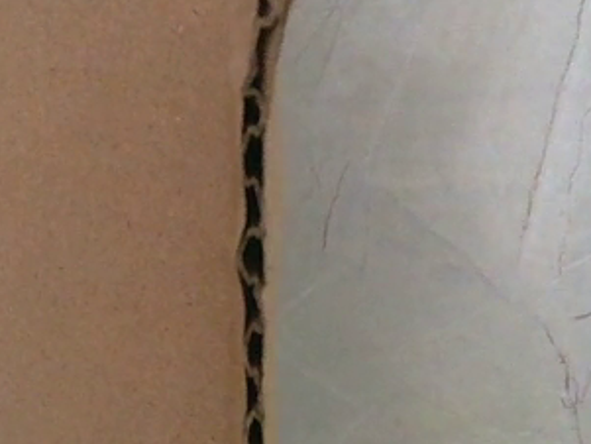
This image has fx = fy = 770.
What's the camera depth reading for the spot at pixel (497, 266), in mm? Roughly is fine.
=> About 143 millimetres.
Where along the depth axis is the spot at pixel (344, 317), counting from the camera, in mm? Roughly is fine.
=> 151 millimetres.
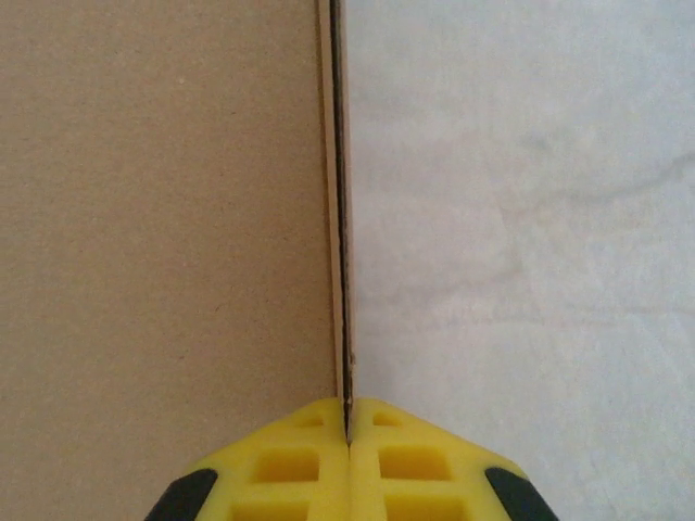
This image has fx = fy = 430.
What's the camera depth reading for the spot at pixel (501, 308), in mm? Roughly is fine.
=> About 177 millimetres.
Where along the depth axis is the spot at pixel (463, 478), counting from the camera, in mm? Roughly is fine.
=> 61 millimetres.
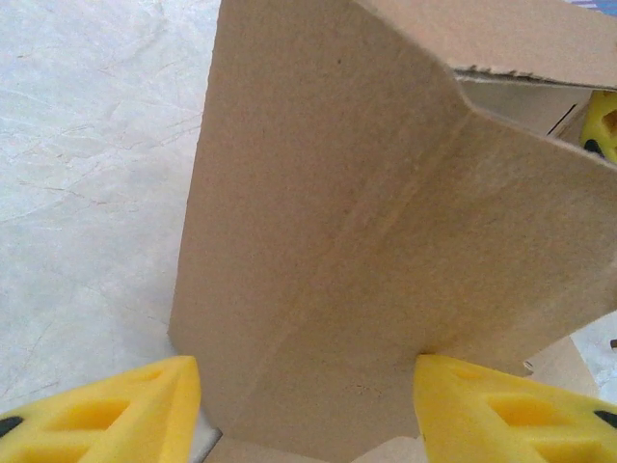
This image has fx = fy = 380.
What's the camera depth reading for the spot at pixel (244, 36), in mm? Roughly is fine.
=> About 72 millimetres.
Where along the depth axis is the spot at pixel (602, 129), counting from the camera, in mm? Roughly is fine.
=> 161 millimetres.
